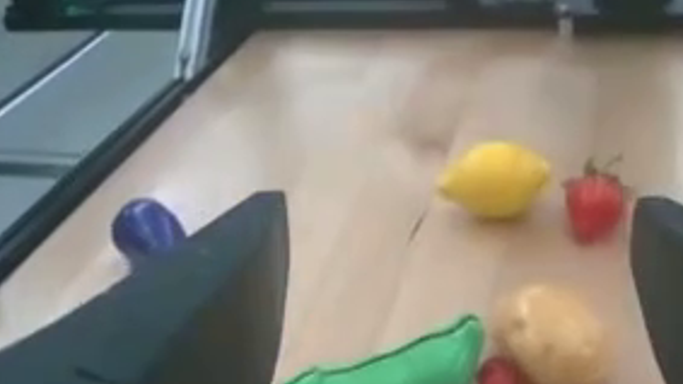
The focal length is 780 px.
Of the spot at <394, 358> and the spot at <623, 42>, the one sitting further away is the spot at <623, 42>.
From where the picture was taken, the spot at <488, 182> is about 430 millimetres away.
In this image, the depth of the spot at <643, 361> is roughly 348 millimetres.
The depth of the spot at <348, 76> is 646 millimetres.
The distance from the camera to the spot at <358, 339> is 389 millimetres.
The direct distance between the spot at <643, 361> and the spot at <394, 358> works out to 113 millimetres.
In camera coordinates, the spot at <264, 271> has a depth of 95 millimetres.
